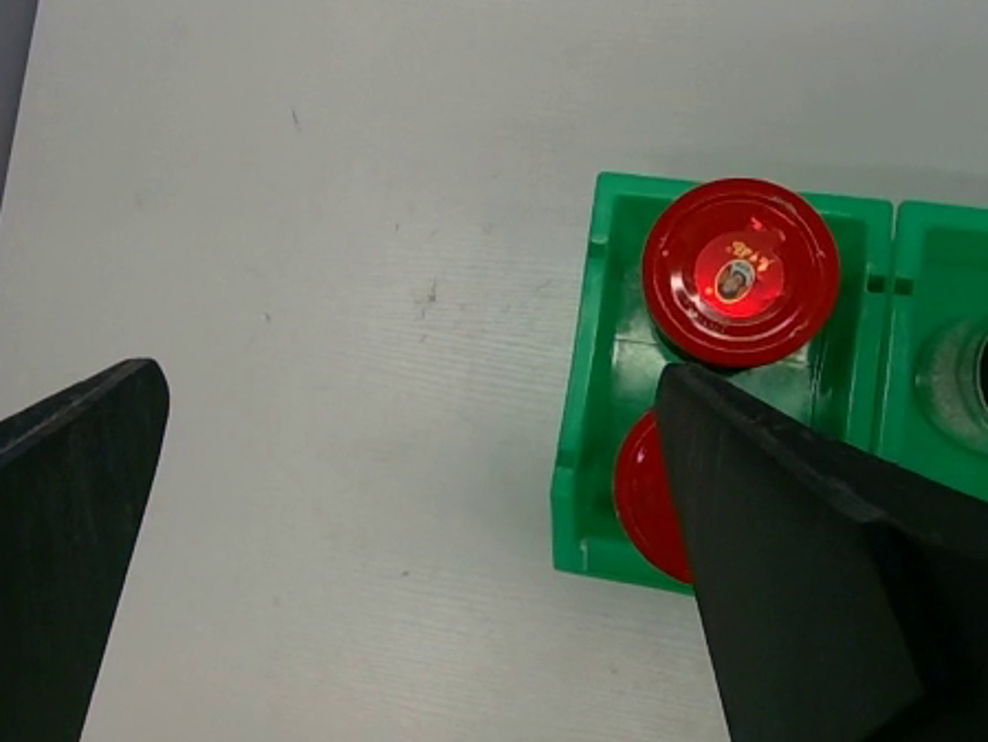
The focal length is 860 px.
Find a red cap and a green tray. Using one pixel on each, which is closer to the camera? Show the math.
Red cap: at (742, 267), depth ≈ 29.5 cm
Green tray: at (826, 386), depth ≈ 36.2 cm
Depths: 29.5 < 36.2
Answer: red cap
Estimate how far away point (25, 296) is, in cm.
52.9
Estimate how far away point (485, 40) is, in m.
0.477
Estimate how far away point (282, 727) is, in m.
0.454
